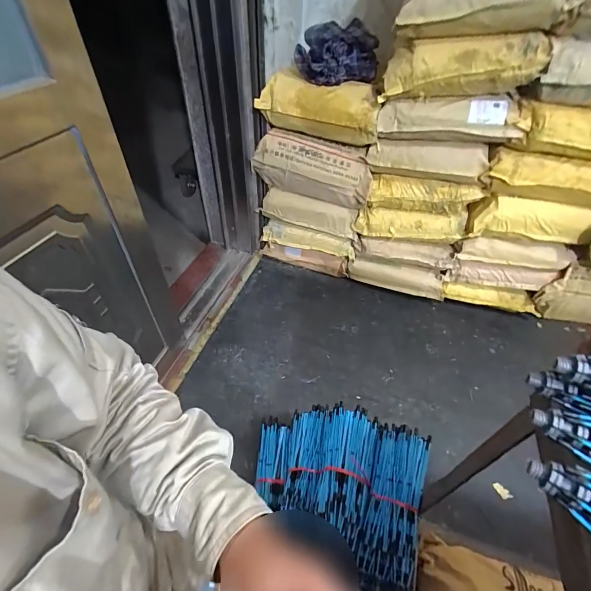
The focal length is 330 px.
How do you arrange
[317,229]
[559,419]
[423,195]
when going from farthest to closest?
[317,229], [423,195], [559,419]

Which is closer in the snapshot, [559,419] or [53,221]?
[559,419]

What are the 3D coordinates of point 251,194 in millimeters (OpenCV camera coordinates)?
(-194, -447, 1450)

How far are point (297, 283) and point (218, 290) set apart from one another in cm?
35.9

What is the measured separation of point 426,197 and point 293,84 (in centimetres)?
63.9

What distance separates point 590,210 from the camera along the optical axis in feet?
3.432

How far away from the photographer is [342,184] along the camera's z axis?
1.247 meters

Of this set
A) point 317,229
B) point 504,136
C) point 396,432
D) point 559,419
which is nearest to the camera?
point 559,419

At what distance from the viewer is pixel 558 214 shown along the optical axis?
1080mm

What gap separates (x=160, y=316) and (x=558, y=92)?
1417 millimetres

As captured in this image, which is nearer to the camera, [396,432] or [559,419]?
[559,419]

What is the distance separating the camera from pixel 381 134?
43.44 inches

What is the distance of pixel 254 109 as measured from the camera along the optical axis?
1177mm

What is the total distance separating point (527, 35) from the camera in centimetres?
85.3

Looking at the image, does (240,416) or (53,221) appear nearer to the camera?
(53,221)

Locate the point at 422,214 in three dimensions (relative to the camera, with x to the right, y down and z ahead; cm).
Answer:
(48.0, -30.6, 123.8)

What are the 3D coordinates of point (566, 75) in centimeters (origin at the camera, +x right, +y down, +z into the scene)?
(70.0, -56.7, 84.6)

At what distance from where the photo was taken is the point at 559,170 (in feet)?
3.348

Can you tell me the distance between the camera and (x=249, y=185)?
4.773 ft

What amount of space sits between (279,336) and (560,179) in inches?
41.61

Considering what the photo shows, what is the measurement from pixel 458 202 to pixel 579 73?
435mm

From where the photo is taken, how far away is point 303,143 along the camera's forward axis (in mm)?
1212

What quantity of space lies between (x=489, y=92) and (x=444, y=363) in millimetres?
888
